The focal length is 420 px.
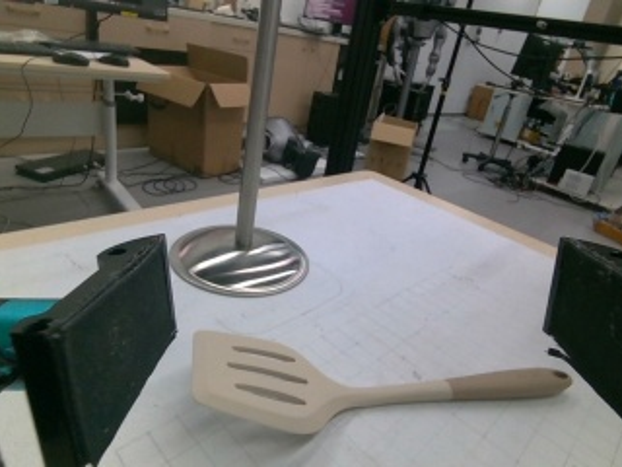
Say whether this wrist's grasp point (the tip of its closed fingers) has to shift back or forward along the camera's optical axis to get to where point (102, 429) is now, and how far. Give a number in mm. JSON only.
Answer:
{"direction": "back", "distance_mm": 48}

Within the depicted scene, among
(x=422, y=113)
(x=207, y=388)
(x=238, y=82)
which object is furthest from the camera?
(x=422, y=113)

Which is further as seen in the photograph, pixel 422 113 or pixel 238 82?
pixel 422 113

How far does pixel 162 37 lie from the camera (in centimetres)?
255.8

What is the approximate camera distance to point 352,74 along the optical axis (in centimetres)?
156.0

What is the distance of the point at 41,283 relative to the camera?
37.3 centimetres

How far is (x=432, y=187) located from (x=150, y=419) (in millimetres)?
2899

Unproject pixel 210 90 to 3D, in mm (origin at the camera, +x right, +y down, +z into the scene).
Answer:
(-523, -748, 2210)

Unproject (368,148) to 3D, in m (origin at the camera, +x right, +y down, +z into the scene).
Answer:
(0.408, -0.601, 2.993)

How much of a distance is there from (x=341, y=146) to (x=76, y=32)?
1.612m

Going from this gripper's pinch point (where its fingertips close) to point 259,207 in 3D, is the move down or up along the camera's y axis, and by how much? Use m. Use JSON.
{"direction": "up", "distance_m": 0.044}

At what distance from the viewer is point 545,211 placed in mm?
2938

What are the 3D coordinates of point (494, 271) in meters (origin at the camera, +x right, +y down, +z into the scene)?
(0.235, 0.048, 0.534)

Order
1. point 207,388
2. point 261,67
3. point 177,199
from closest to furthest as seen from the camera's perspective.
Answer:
point 207,388, point 261,67, point 177,199

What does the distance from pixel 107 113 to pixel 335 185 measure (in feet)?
4.976

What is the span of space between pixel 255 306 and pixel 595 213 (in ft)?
11.332

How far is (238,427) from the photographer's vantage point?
0.274 metres

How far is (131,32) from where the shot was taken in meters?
2.423

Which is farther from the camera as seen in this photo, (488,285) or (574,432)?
(488,285)

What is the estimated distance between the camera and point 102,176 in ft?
6.760

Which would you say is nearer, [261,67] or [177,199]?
[261,67]

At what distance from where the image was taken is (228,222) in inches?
21.21

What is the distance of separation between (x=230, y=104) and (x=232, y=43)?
34.05 inches

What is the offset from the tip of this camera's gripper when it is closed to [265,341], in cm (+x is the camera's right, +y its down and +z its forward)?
(-4.5, 7.2, 19.6)

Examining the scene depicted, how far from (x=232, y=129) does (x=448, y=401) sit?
2.316 m

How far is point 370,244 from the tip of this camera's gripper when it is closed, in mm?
436

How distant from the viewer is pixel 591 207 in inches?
125.52
